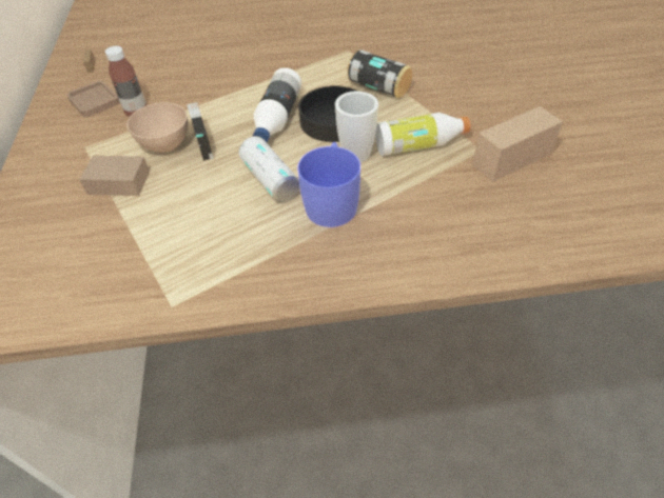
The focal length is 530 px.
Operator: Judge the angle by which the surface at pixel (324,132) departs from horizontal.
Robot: 90°.
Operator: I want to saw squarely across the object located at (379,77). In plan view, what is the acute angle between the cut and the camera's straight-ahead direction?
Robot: 35°.
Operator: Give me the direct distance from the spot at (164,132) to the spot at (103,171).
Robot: 0.162 m.
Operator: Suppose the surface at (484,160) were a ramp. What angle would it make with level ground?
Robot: 90°.
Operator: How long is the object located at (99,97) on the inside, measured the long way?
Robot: 0.079 m.
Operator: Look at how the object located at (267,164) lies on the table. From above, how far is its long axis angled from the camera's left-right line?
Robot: 57°.
